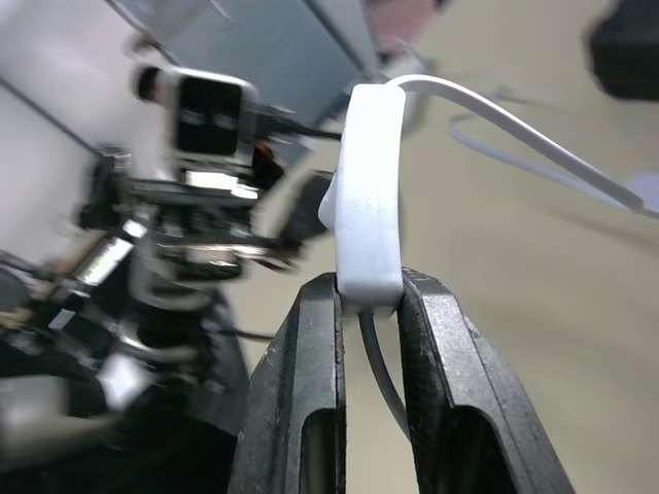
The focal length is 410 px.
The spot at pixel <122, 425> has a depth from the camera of 14 inches.
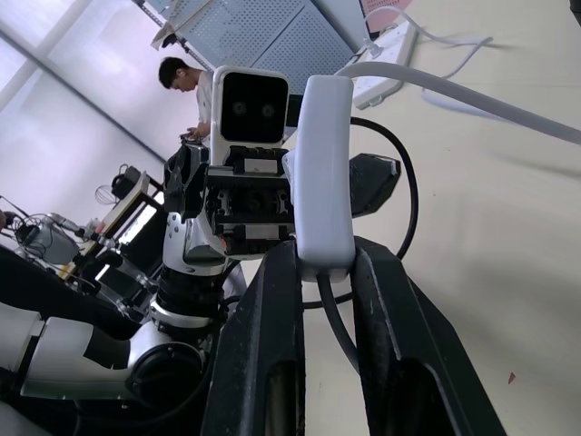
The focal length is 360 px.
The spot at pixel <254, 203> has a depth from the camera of 8 inches.
